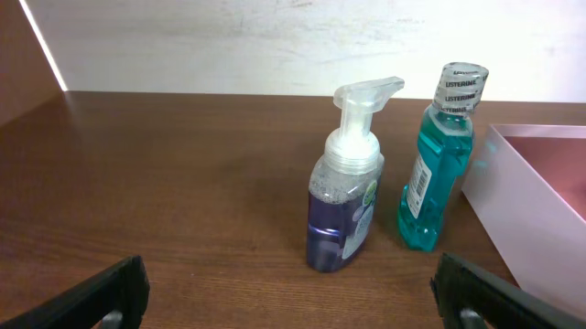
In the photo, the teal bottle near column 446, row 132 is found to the right of the gripper.
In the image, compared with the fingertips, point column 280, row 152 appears higher.
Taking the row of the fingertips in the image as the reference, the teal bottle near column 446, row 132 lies above it.
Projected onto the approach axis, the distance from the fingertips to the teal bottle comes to 5.9 inches.
